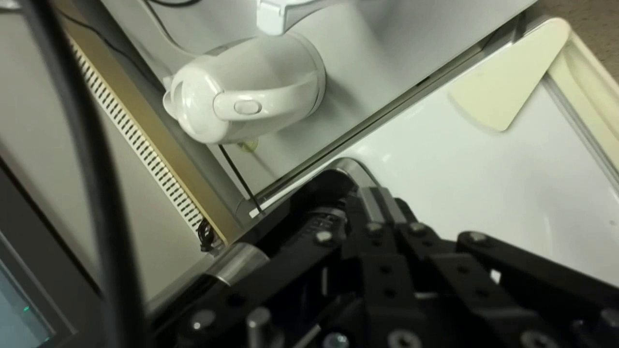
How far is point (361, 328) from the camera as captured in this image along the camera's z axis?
0.085 meters

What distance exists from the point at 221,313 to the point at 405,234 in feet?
0.229

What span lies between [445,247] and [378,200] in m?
0.042

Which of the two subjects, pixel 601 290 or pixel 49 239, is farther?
pixel 49 239

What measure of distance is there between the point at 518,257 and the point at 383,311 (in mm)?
59

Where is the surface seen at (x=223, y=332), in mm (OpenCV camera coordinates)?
(-20, 36, 81)

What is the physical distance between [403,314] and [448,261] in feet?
0.102

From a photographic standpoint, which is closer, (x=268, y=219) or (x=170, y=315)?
(x=170, y=315)

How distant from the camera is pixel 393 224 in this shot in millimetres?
136

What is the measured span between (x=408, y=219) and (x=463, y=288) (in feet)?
0.170

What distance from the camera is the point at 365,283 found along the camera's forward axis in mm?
93

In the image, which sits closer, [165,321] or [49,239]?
[165,321]

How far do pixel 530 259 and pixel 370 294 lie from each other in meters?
0.059

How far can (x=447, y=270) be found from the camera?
98mm

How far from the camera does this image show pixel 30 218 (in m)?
0.550

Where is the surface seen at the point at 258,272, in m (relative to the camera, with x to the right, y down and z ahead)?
(-0.015, 0.028, 0.104)

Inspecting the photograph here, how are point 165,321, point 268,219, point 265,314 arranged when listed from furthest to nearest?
1. point 268,219
2. point 165,321
3. point 265,314

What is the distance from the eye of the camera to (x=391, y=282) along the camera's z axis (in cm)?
9.3

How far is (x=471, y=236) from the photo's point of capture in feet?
0.402

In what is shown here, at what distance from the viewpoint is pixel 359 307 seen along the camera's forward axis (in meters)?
0.093

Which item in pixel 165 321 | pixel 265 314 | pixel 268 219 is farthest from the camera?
pixel 268 219

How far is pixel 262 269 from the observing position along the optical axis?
0.105 metres

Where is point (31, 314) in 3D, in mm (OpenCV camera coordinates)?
(-421, 210, 535)
